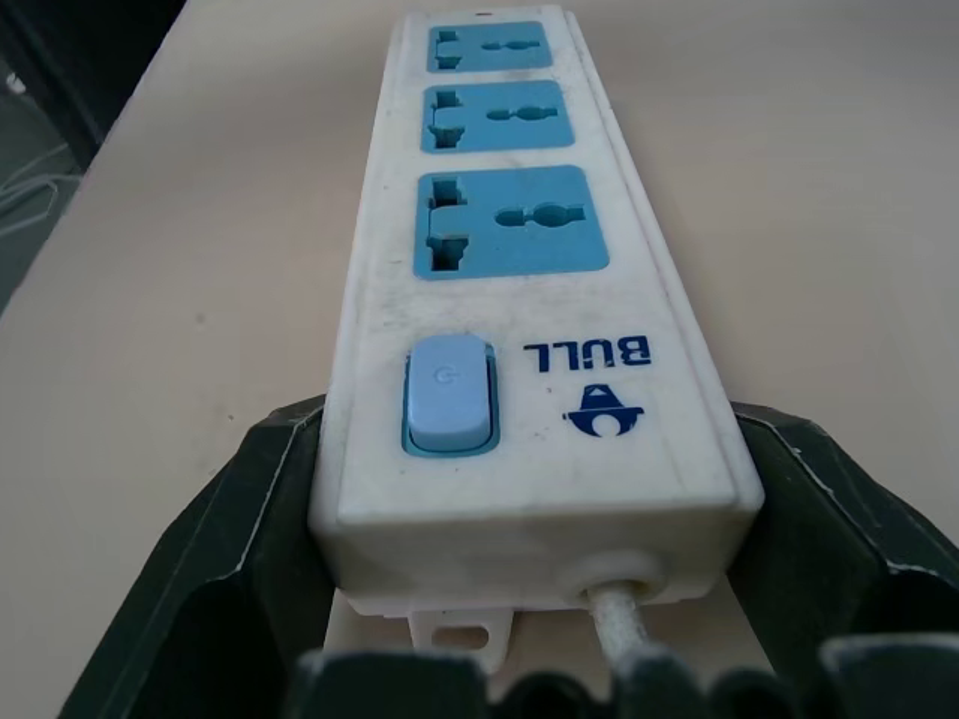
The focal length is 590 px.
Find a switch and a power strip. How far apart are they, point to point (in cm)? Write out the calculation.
Switch: pixel (447, 382), depth ≈ 7.7 cm
Power strip: pixel (531, 445), depth ≈ 7.3 cm
Offset in the image plane ≈ 1.3 cm
Depth offset = 7.7 − 7.3 = 0.4 cm
Distance = √(offset in the image plane² + depth offset²) = √(1.3² + 0.4²) = 1.4 cm
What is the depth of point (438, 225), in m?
0.10
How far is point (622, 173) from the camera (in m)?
0.12
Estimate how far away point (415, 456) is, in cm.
7.3
